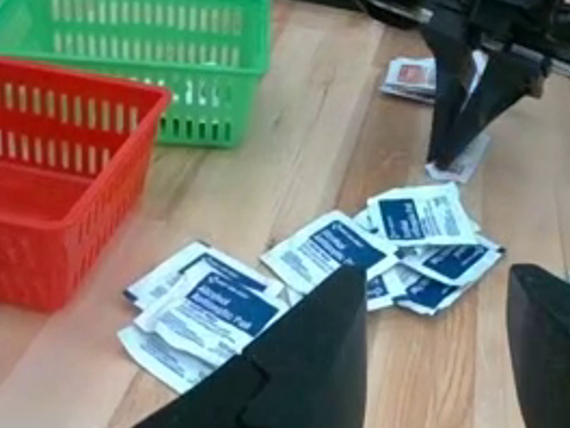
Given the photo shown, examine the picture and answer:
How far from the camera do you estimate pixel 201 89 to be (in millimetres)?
390

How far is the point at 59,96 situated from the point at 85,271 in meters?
0.097

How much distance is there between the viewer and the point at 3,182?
37.2 centimetres

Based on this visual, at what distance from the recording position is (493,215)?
0.381 meters

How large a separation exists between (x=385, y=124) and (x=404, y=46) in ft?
0.422

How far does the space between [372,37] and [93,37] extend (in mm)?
218

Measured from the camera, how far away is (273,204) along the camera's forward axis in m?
0.376

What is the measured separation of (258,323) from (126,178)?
0.091m

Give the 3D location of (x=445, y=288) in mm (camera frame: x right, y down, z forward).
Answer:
(76, 35, 324)

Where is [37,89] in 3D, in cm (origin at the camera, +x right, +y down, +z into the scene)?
(-12.0, -6.1, 35.9)

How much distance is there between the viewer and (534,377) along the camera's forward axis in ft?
0.294

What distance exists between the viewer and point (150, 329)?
0.297 meters

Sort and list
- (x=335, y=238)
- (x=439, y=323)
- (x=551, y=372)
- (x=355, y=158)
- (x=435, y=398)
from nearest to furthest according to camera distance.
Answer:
(x=551, y=372), (x=435, y=398), (x=439, y=323), (x=335, y=238), (x=355, y=158)

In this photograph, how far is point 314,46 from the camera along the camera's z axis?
536 millimetres

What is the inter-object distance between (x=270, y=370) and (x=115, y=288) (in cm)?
25.7

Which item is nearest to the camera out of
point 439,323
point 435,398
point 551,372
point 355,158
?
point 551,372

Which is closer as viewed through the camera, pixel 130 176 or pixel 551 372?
pixel 551 372

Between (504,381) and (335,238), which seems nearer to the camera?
(504,381)

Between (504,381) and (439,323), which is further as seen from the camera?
(439,323)

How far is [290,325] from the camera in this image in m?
0.084

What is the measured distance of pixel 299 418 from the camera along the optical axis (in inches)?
2.48

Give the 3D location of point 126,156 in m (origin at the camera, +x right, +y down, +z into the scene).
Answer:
(-0.068, -0.025, 0.317)

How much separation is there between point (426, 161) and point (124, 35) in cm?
21.3
